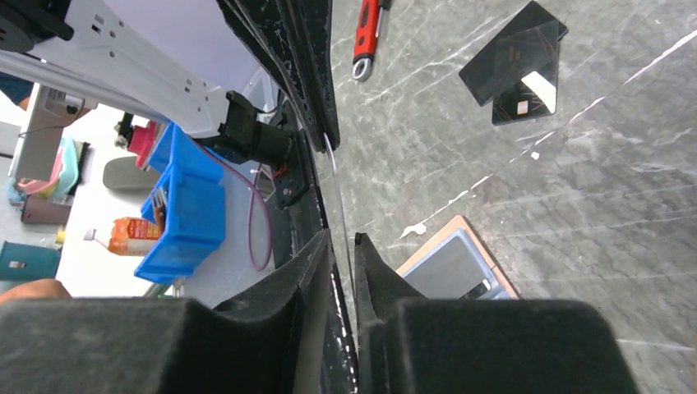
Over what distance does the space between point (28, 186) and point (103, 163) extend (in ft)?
1.580

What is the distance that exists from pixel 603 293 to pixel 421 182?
186 millimetres

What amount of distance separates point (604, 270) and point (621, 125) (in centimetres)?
10.3

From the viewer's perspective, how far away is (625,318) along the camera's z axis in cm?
22.4

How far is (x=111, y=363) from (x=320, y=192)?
1.570 ft

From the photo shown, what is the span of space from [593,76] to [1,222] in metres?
3.386

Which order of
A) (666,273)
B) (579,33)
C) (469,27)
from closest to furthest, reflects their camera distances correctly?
(666,273), (579,33), (469,27)

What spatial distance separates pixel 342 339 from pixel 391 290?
35.0cm

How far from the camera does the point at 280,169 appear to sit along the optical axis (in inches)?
22.90

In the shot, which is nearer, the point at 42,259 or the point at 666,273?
the point at 666,273

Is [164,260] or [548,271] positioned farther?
[164,260]

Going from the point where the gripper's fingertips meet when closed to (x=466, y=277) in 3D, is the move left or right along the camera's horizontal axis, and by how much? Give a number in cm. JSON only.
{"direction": "right", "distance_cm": 10.0}

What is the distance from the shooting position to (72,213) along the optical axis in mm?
2485

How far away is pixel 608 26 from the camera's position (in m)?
0.272

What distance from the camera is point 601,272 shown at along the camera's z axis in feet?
0.785

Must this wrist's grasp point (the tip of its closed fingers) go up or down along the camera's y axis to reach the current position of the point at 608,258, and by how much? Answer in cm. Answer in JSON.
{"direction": "down", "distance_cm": 2.4}

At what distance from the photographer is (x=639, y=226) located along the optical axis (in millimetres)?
230

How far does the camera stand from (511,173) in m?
0.303

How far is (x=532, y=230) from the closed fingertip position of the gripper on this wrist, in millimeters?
195

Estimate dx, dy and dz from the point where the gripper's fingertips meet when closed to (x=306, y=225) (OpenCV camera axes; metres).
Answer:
(-0.063, 0.024, 0.360)

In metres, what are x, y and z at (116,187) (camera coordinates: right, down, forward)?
(-1.762, -0.057, 2.611)

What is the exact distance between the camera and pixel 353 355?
386mm

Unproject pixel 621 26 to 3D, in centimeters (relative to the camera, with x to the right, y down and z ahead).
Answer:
(20.1, -12.7, 26.5)

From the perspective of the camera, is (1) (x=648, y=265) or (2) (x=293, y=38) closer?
(2) (x=293, y=38)

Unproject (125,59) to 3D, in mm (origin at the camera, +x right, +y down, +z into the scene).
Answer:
(-230, -136, 353)

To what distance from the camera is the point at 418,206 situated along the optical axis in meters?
0.370

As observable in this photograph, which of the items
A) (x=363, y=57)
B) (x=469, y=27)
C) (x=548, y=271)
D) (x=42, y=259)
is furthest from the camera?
(x=42, y=259)
